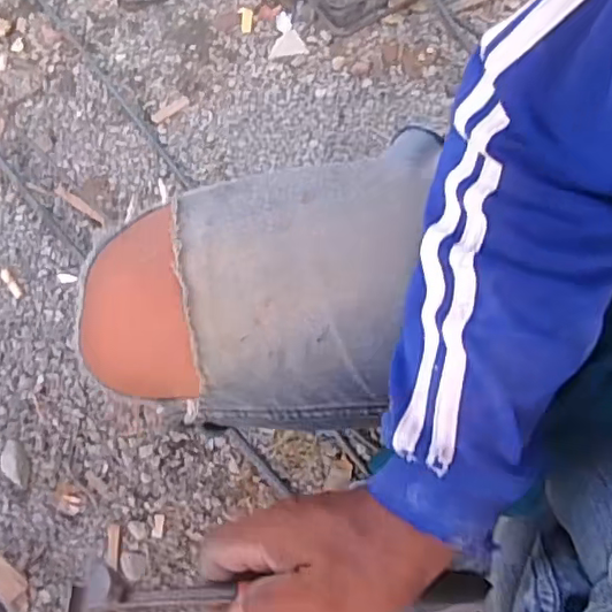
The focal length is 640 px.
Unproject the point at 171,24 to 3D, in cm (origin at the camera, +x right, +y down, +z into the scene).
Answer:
(-18.6, -38.2, 85.4)

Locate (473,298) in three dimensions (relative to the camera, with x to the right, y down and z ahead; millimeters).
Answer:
(75, -3, 319)

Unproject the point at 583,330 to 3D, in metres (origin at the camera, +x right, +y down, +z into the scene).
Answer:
(0.125, 0.012, 0.322)

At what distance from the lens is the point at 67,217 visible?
714 millimetres

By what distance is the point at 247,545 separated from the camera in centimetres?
32.3

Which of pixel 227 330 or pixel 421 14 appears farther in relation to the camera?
pixel 421 14

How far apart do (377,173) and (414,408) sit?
15.5 cm

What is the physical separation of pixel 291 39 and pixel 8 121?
0.384m

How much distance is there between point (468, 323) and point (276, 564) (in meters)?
0.148

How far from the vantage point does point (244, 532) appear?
0.323m

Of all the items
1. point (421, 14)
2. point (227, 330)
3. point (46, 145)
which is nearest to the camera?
point (227, 330)

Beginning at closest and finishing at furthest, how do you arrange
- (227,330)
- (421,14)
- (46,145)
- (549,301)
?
(549,301) → (227,330) → (46,145) → (421,14)

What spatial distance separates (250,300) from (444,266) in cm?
10.1

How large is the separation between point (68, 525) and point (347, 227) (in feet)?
1.383

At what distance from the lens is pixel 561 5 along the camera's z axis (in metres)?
0.246

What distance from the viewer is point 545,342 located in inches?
12.47

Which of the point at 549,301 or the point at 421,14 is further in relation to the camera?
the point at 421,14

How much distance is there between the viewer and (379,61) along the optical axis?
2.769 feet

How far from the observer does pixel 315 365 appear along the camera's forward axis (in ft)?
1.228

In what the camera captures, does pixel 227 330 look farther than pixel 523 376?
Yes

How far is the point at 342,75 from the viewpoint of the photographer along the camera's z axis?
0.837 metres

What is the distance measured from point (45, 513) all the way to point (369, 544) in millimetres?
414

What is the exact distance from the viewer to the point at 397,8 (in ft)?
2.906
